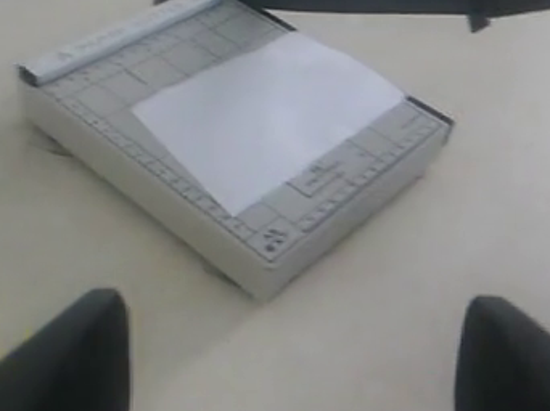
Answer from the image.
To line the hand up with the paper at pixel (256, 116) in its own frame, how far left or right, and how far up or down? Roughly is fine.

Left: 2 cm / down: 7 cm

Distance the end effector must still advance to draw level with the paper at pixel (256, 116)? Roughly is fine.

38 cm

